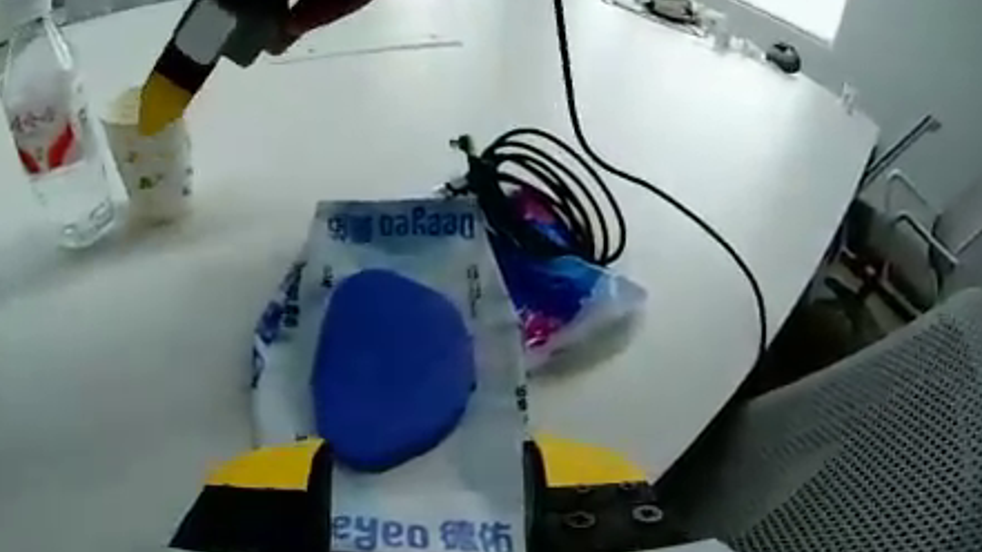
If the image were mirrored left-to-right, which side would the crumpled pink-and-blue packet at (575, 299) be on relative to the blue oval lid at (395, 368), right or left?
left
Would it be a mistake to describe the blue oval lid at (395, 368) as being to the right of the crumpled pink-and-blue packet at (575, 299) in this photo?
yes
